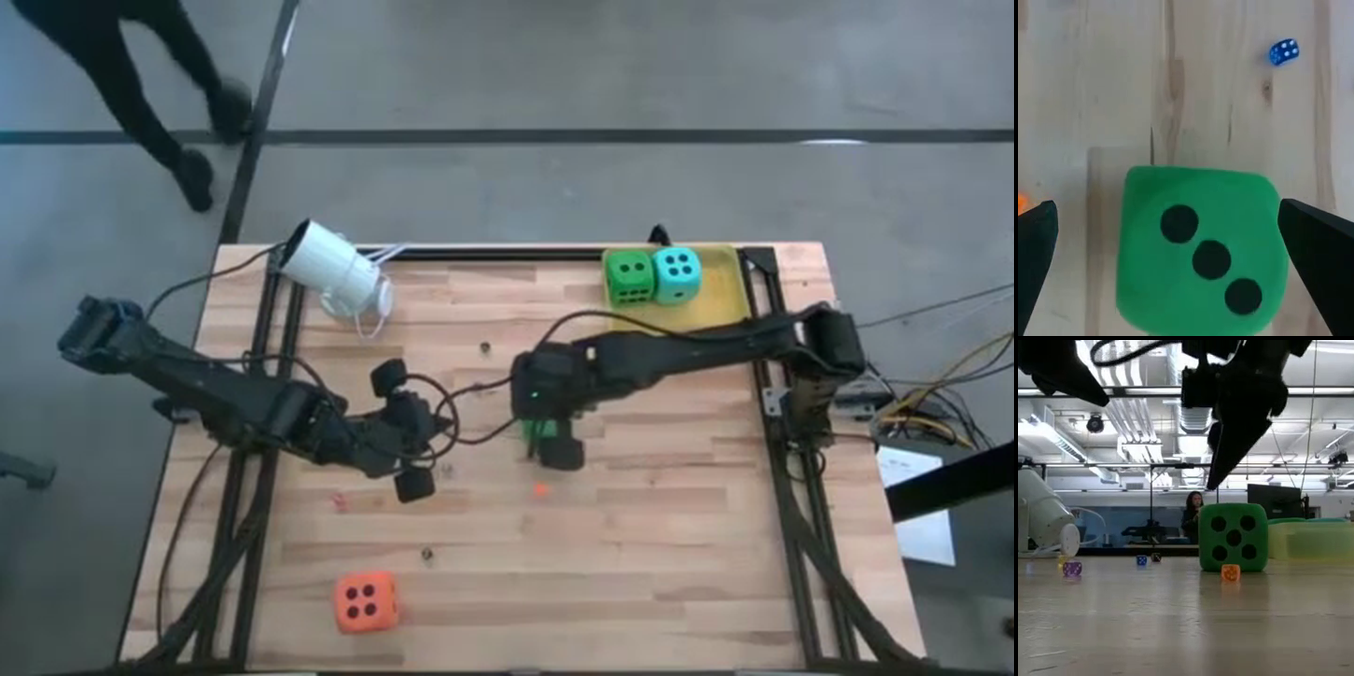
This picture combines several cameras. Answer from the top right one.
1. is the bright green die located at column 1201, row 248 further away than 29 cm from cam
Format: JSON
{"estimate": false}
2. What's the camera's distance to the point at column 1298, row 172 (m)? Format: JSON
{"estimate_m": 0.23}
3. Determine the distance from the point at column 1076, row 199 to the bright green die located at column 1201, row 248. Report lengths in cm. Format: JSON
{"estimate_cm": 11}
